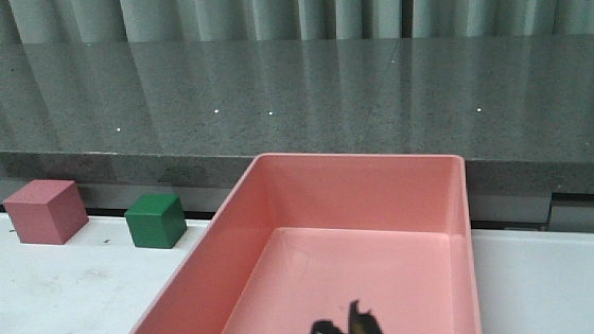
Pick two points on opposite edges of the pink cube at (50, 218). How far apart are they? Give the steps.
Actual size ≈ 9.5 cm
Endpoints: (32, 180), (62, 243)
Size in the image = √((62 - 32)² + (243 - 180)²) = 70 px
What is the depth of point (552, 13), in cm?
110.4
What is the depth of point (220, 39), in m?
1.243
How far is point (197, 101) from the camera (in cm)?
84.0
